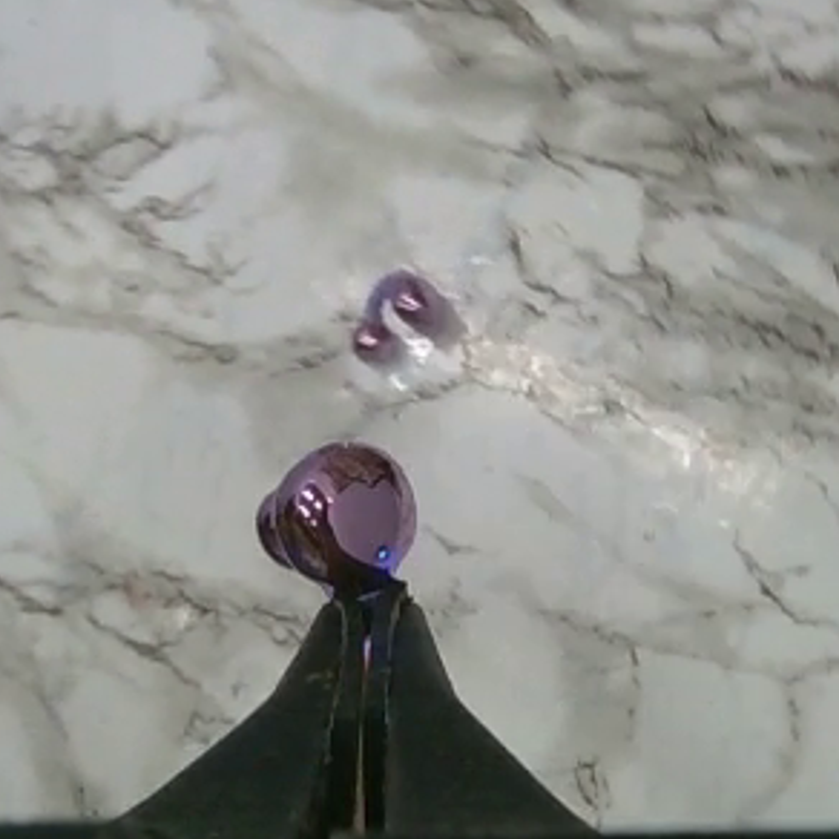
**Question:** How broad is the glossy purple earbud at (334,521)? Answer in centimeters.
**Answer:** 1.8

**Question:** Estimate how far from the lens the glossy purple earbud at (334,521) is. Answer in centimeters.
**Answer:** 13.7

